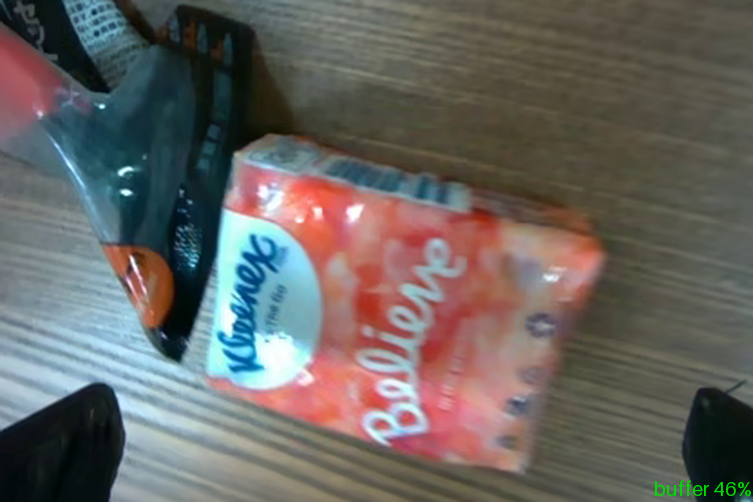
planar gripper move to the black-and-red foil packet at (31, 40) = left 8 centimeters, then up 5 centimeters
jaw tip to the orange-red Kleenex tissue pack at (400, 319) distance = 2 centimeters
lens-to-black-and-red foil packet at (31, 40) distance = 12 centimeters
